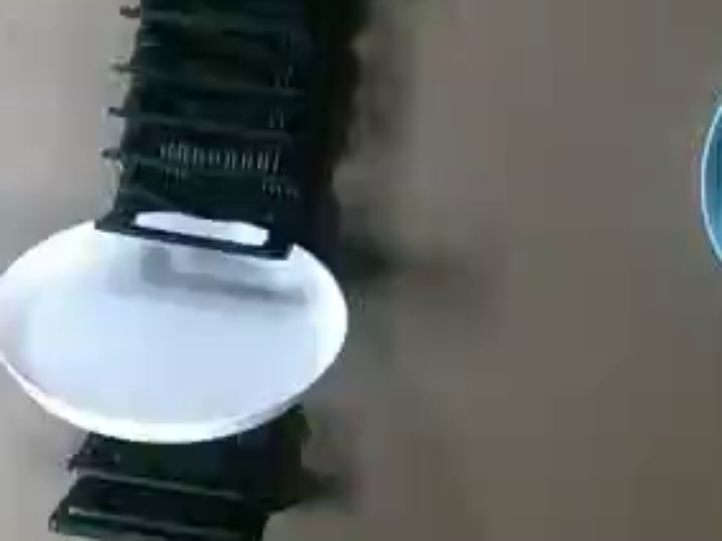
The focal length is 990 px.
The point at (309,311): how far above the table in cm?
5.3 centimeters
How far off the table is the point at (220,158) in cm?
3.5 centimeters
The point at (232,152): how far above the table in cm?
3.6 centimeters
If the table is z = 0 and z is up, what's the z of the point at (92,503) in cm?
6.7 centimeters
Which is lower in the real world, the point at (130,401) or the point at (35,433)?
the point at (35,433)
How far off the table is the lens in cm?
59.8 centimeters
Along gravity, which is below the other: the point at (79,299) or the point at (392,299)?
the point at (392,299)
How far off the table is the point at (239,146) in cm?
3.6 centimeters
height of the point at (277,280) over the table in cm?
3.5 centimeters
